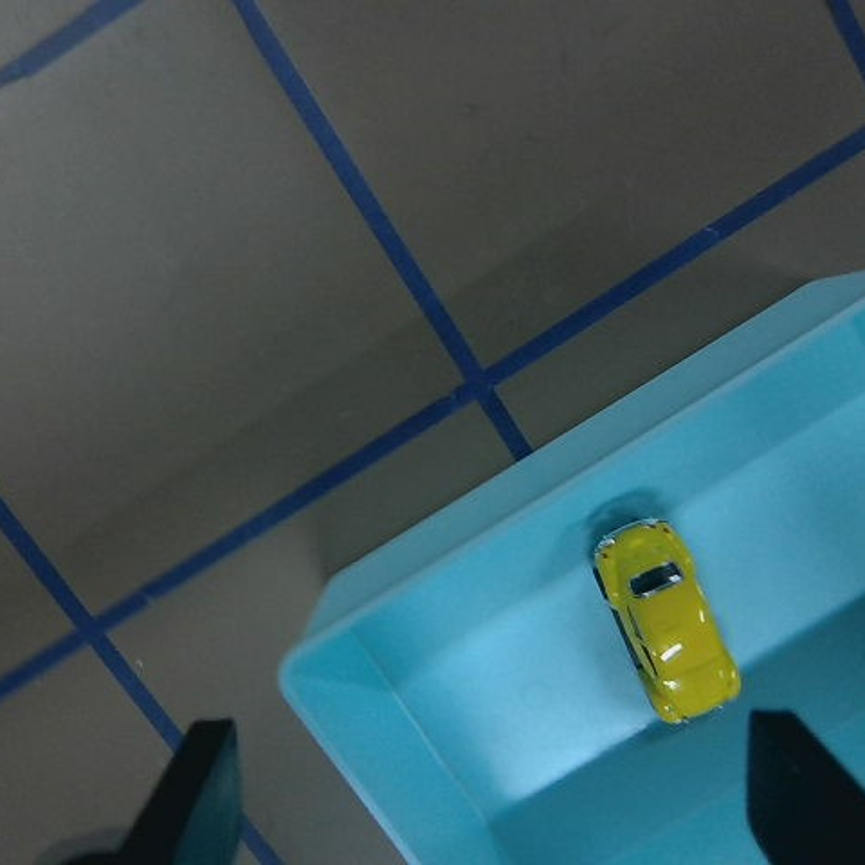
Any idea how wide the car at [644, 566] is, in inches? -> 1.7
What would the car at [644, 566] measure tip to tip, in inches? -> 3.9
